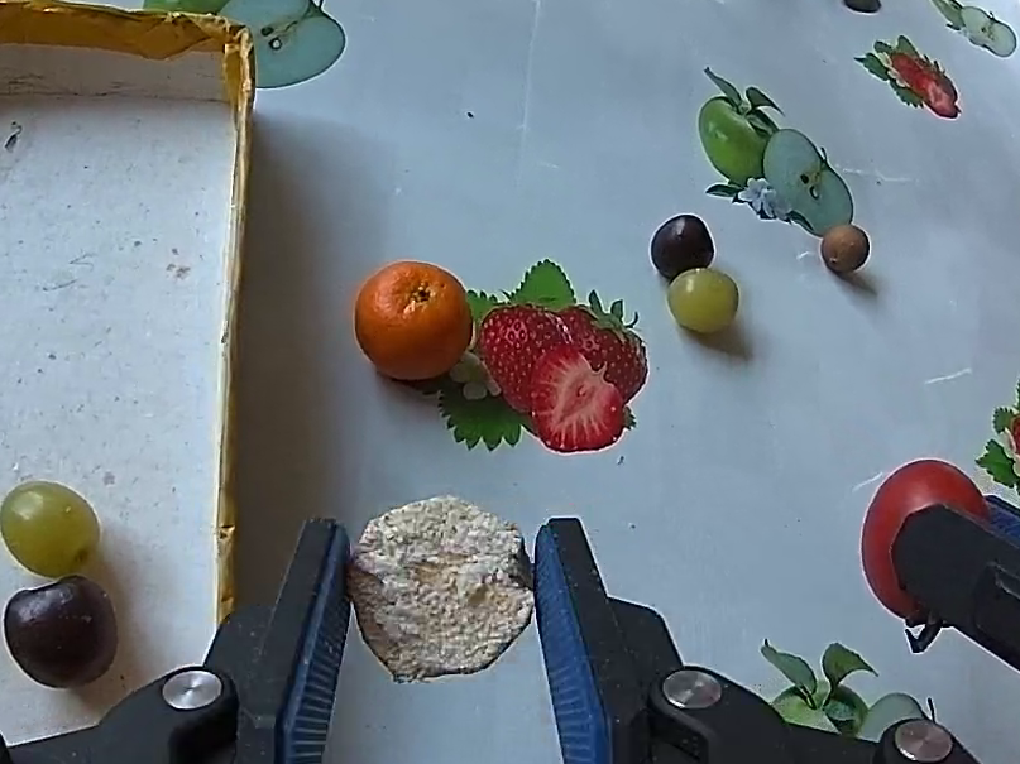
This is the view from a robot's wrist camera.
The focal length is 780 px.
Q: If you convert top-origin pixel y to y-up coordinates using y' = height - y, which has the larger y', the pale sugarcane chunk or the green grape located at <704, 298>? Return JSON.
A: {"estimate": "the green grape"}
Q: If y coordinates were measured upward from the bottom edge of the photo, which of the green grape located at <704, 298> or the dark grape located at <61, 630> would have the larger y? Return JSON.
A: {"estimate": "the green grape"}
Q: Suppose the camera were aimed squarely at the brown longan. Which way, left or right, should it pan to center the dark grape located at <61, 630>? Return JSON.
A: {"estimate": "left"}
Q: Suppose the picture is reflected across a vertical line. Would the brown longan then sit to the right or left of the dark grape located at <61, 630>? Return JSON.
A: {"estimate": "left"}
Q: If this photo were printed and then turned round through a half circle, which side would the green grape located at <704, 298> be on, right or left? Return JSON.
A: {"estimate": "left"}
Q: In 'from the camera, the pale sugarcane chunk is on the ___ of the green grape located at <704, 298>', which option is correct, right or left? Return JSON.
A: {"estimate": "left"}
